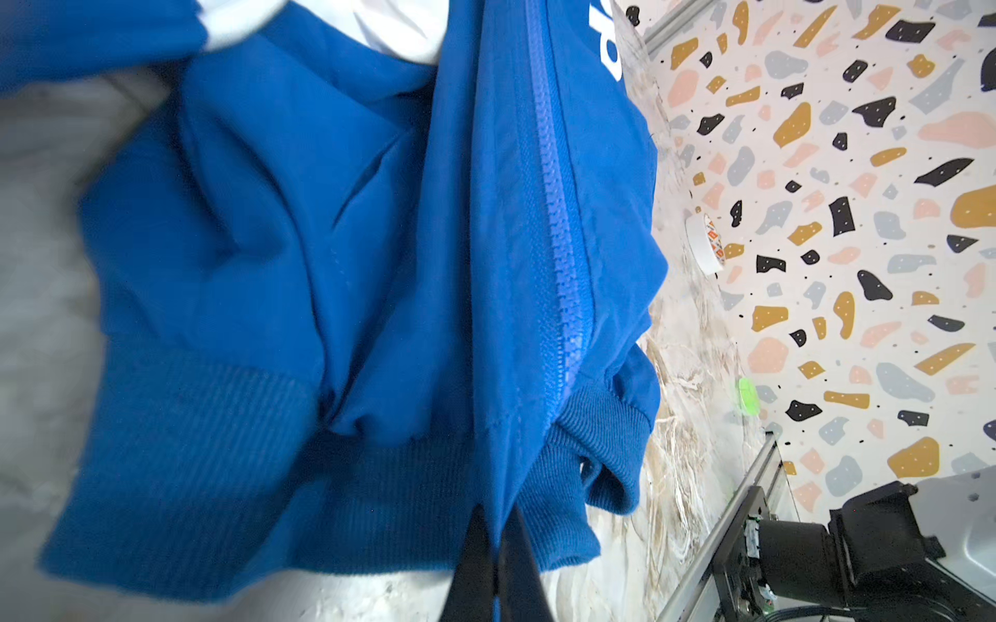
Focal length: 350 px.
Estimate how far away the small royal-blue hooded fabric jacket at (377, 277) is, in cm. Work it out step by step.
Physical size ≈ 18.9 cm
Edges: (101, 301), (661, 254)
Apparent size = √((661 − 101)² + (301 − 254)²) = 562 px
Depth = focal length × physical size ÷ apparent size = 350 × 18.9 ÷ 562 = 11.8 cm
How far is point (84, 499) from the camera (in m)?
0.07
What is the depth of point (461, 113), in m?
0.12
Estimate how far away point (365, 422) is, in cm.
9.9
